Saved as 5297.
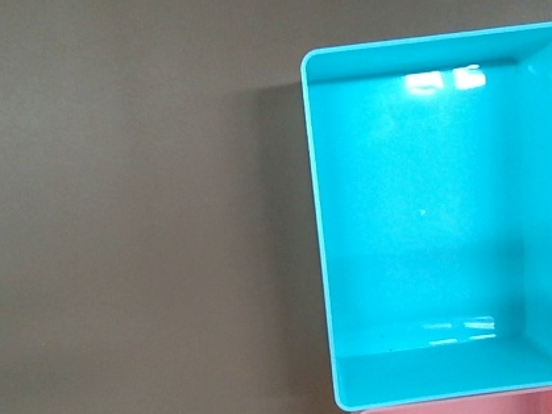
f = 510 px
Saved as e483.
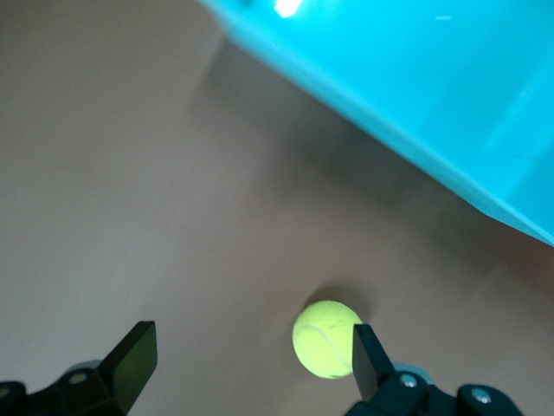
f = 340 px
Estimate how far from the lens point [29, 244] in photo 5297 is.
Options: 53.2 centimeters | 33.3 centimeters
53.2 centimeters
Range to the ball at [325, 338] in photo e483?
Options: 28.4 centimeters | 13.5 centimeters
28.4 centimeters
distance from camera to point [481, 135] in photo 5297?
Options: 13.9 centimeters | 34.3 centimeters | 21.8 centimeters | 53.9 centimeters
53.9 centimeters
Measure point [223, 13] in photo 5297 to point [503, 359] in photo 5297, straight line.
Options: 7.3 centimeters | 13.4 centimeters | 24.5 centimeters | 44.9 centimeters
44.9 centimeters
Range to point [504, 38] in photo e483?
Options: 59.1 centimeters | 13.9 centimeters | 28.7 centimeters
28.7 centimeters
